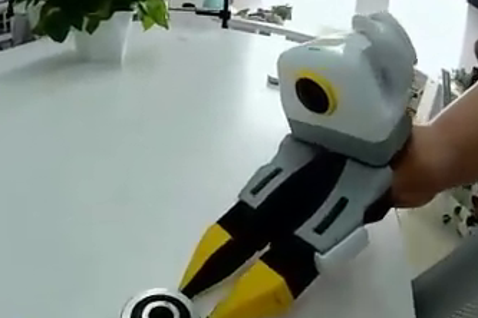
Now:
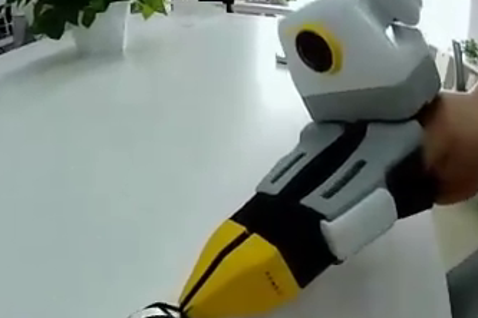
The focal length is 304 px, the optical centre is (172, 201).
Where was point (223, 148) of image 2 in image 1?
[215, 159]
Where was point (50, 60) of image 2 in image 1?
[51, 62]
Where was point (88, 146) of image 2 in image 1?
[90, 148]
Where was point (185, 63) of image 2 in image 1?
[181, 77]
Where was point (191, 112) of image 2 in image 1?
[186, 124]
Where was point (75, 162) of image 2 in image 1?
[79, 162]
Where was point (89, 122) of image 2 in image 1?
[91, 126]
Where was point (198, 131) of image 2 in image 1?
[193, 142]
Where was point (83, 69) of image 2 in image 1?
[84, 74]
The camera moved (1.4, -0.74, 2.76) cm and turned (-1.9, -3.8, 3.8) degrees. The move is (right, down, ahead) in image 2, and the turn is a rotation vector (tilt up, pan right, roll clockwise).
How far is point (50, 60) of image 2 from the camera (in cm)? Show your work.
Same point in image 1: (51, 62)
Lens distortion: too large to triangulate
Estimated depth ≈ 68.1 cm
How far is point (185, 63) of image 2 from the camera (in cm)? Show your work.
Same point in image 1: (181, 77)
Lens distortion: too large to triangulate
Estimated depth ≈ 54.3 cm
